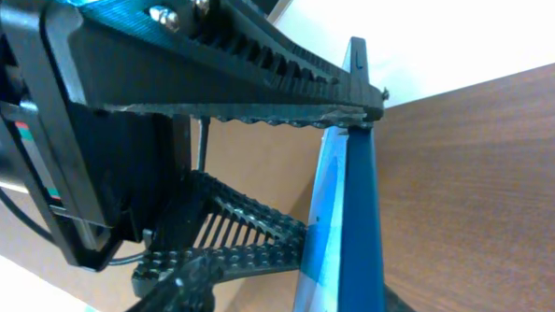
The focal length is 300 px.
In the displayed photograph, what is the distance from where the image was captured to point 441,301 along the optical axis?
0.36 meters

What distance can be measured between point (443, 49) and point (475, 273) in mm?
393

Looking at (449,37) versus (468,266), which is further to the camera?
(449,37)

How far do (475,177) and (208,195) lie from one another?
428 mm

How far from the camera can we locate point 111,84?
0.06 metres

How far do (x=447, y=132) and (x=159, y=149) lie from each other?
0.56 m

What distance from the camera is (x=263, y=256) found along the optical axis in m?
0.13

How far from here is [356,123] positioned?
3.43 inches

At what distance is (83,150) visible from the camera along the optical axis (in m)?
0.08

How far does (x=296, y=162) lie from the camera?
2.855ft

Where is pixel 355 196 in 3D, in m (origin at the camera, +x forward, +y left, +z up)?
(0.071, -0.018, -0.009)

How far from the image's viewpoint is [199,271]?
8.3 cm

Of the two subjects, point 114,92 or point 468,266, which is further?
point 468,266

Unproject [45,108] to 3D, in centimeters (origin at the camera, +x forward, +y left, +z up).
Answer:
(7.0, 5.4, 1.1)

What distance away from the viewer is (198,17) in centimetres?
9.0

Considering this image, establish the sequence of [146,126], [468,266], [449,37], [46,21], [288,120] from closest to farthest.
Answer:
[46,21] → [288,120] → [146,126] → [468,266] → [449,37]

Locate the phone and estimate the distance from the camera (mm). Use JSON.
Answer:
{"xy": [353, 203], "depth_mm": 70}

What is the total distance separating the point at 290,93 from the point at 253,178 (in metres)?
0.76
